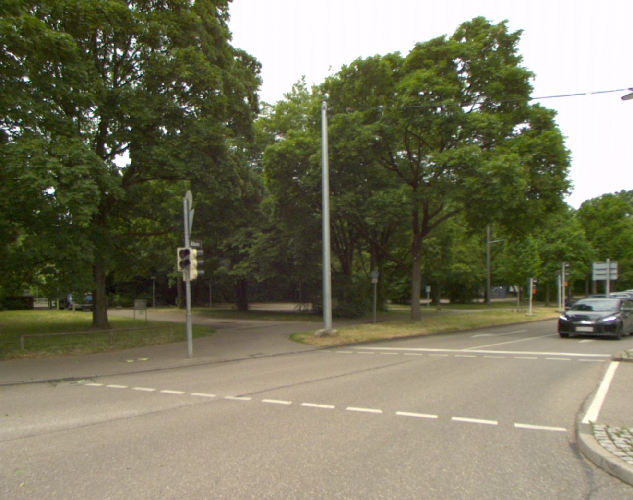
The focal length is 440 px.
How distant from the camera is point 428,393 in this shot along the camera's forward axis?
8.56 meters

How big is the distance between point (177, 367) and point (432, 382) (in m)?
6.27

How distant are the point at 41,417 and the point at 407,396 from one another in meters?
6.67

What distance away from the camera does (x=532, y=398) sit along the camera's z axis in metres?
8.09

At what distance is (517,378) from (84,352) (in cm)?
1151

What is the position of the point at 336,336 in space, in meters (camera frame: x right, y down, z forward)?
(0.71, 3.77, 18.93)

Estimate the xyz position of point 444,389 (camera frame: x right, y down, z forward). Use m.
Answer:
(2.49, 2.82, 8.95)

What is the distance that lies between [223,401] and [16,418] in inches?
129

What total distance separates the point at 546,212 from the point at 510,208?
3.65 metres

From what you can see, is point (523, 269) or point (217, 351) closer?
point (217, 351)

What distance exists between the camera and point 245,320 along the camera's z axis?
27.1 metres

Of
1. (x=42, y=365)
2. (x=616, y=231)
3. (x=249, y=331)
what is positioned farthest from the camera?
(x=616, y=231)

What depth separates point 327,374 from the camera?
1093 centimetres

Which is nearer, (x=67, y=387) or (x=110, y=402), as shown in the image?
(x=110, y=402)

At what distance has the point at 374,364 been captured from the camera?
12.7 meters

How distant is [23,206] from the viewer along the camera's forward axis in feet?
32.2

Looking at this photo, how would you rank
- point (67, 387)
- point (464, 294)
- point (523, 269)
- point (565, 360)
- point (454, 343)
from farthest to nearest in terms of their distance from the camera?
point (464, 294) > point (523, 269) > point (454, 343) > point (565, 360) > point (67, 387)

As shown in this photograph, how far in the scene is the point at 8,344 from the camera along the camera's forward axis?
43.6ft

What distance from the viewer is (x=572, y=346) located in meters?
17.0

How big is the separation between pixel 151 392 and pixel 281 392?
2.63 meters

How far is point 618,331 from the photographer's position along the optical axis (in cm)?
1701

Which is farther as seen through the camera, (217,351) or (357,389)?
(217,351)

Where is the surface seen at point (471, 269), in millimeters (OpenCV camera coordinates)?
(14347, 2158, 44734)
